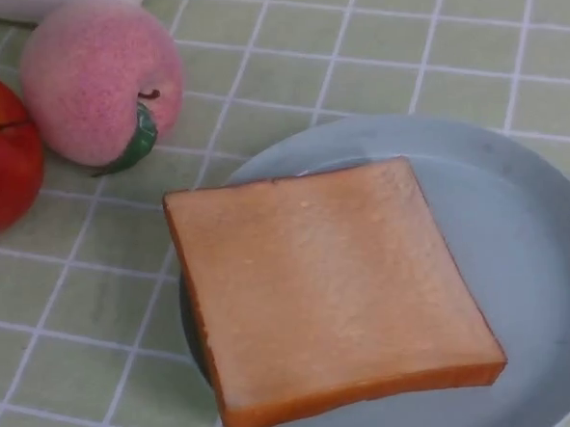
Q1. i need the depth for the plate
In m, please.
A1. ~0.401 meters

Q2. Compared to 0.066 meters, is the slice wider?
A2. yes

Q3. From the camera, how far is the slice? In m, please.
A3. ~0.344 meters

